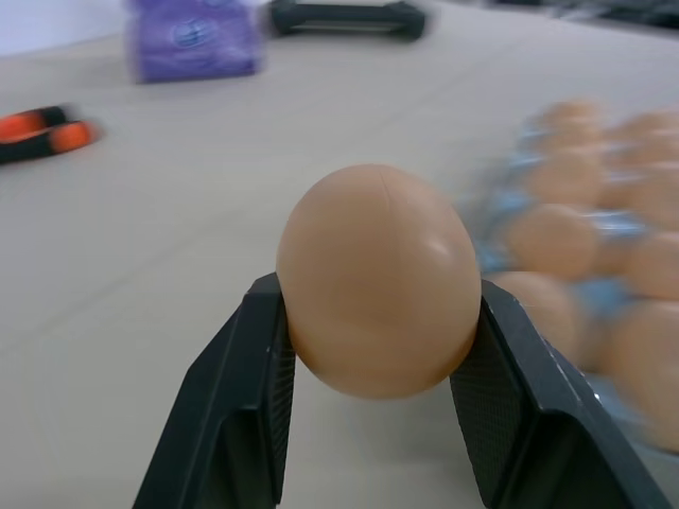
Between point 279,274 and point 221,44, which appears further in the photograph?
point 221,44

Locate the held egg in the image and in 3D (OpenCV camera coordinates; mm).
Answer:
(378, 278), at (7, 4, 70)

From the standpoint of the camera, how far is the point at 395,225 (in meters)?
0.072

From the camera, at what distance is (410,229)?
2.81 inches

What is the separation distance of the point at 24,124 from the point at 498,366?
14.26 inches

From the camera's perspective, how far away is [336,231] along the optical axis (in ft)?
0.239

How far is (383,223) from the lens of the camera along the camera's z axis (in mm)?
72

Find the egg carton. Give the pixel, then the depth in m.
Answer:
(594, 265), 0.156 m

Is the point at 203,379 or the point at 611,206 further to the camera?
the point at 611,206

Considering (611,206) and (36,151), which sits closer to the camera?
(611,206)

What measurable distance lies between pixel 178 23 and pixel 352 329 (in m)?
0.410

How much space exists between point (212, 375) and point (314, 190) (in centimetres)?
3.9

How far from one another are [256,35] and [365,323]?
0.416 meters

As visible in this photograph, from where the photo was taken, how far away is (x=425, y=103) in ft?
1.226

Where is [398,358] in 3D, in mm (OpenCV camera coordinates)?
(10, 17, 70)

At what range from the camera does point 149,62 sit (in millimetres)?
384

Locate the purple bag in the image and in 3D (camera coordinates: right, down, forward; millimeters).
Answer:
(190, 38), at (-139, -204, 387)

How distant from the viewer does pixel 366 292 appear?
71mm

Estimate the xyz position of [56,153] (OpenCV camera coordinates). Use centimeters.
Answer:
(-20.0, -7.3, 29.3)

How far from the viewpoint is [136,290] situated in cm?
19.8
